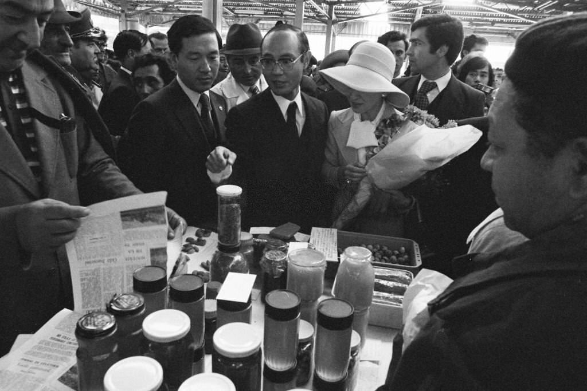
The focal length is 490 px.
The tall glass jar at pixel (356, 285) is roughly 10 cm across.
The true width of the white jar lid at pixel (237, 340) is 8 cm.
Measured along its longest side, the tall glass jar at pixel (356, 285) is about 23 cm.
